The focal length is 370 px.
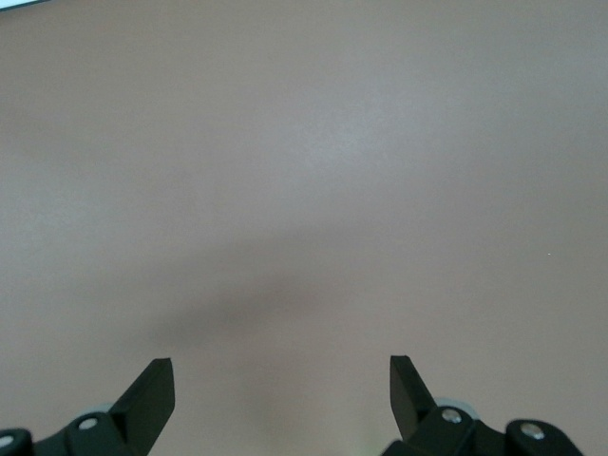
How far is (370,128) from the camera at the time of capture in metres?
0.603

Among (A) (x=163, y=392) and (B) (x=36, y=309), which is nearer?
(A) (x=163, y=392)

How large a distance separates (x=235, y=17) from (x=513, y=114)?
1.569 feet

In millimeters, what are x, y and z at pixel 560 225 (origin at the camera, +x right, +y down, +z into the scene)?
(434, -7, 623)

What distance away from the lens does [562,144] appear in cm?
60.6

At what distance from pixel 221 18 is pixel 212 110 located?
0.144 meters

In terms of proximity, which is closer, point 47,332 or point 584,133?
point 584,133

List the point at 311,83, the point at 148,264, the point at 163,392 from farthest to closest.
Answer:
the point at 148,264 > the point at 311,83 > the point at 163,392

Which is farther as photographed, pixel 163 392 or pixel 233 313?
pixel 233 313

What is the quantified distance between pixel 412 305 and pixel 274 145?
1.190 ft

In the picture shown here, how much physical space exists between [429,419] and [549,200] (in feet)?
2.112

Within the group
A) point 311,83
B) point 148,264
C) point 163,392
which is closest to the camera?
point 163,392

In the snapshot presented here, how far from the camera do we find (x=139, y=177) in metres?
0.614

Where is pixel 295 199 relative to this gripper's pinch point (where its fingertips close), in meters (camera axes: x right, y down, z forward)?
(-0.007, -0.111, 0.454)

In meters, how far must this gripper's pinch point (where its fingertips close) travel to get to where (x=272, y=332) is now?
0.502

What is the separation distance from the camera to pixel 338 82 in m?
0.594

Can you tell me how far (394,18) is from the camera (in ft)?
1.907

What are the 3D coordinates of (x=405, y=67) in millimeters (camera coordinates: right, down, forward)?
(160, -261, 591)

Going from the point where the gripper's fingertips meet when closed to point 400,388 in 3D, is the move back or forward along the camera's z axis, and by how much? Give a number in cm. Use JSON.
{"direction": "back", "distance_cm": 3.1}

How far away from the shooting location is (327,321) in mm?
645

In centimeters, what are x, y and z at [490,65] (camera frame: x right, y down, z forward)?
(29.8, -26.7, 59.0)

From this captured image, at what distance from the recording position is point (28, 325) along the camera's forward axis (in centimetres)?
64.4

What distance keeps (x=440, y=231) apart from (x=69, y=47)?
678 mm

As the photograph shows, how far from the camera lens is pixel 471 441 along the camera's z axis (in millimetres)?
97

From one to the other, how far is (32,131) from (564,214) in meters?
0.904

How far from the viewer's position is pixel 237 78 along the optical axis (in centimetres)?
59.3

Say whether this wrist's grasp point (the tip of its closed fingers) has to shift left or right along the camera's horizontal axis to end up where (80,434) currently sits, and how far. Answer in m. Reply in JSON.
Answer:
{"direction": "left", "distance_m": 0.051}
